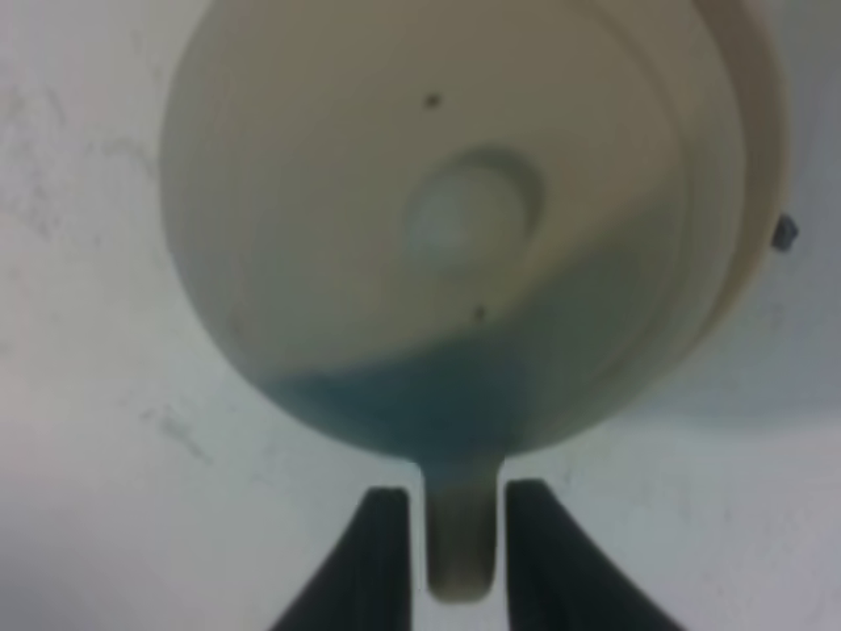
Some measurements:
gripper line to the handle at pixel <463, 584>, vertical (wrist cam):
Down: 1.9 cm.
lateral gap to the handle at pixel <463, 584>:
Right: 0.4 cm.
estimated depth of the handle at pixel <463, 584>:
13.4 cm.
